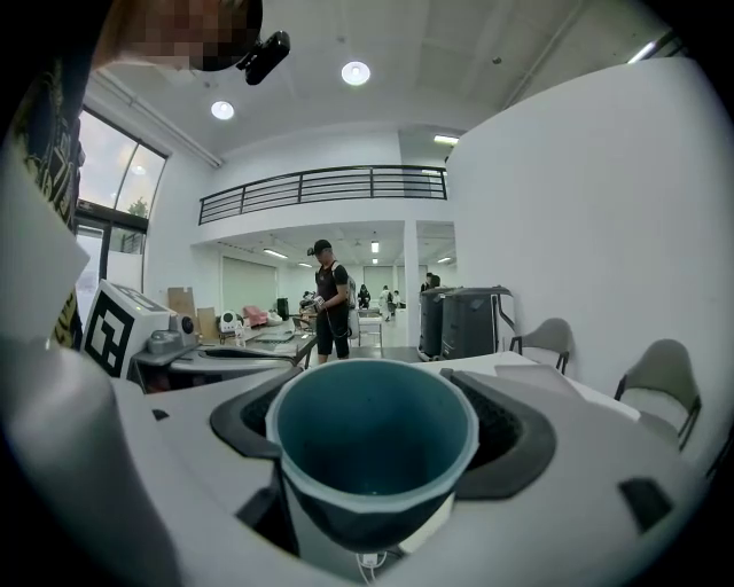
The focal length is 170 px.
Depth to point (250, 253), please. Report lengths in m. Looks like 5.52 metres.
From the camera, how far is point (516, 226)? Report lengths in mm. Point (516, 226) sits about 1486 millimetres away.
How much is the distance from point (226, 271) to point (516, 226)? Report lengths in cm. Straight line: 682 centimetres.
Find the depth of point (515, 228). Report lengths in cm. 151 centimetres or so.
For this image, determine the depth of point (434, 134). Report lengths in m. Around 3.94 metres.
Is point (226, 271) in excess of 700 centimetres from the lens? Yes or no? no
